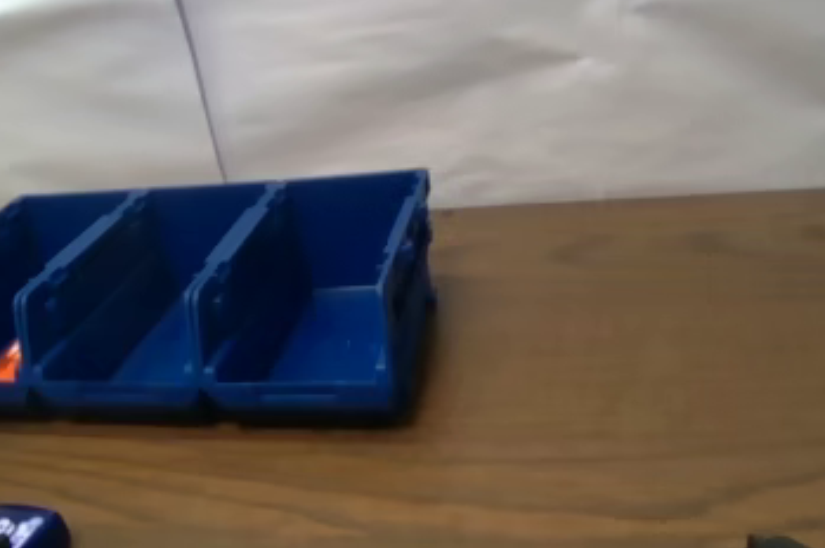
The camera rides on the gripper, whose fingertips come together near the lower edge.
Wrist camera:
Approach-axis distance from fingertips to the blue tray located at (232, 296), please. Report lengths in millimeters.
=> 291 millimeters
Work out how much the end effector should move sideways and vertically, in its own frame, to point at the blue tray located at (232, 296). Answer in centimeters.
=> left: 9 centimeters, down: 12 centimeters
